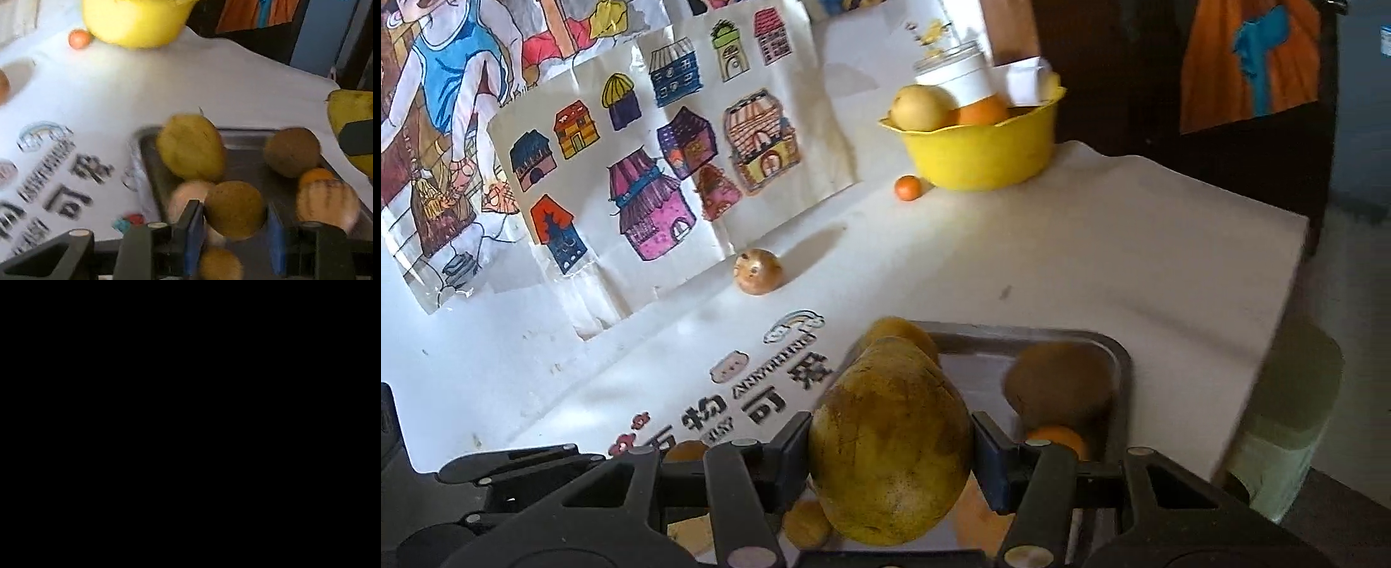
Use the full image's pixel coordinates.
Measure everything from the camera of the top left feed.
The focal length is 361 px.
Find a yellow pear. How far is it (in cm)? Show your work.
Position in the image: (190, 147)
Endpoints: (157, 148), (226, 148)
Size in pixels = 226 - 157 = 69 px
Real size: about 6.0 cm
Distance from the camera = focal length * real size / size in pixels = 361 * 6.0 / 69 = 31.4 cm
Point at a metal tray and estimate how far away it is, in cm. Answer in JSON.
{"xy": [153, 170], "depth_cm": 31.6}
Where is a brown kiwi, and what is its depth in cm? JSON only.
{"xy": [234, 206], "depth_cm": 14.1}
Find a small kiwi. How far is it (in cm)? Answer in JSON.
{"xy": [220, 268], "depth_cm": 22.1}
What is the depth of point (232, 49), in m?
0.66
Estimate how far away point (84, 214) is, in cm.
25.3
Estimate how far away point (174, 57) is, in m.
0.56
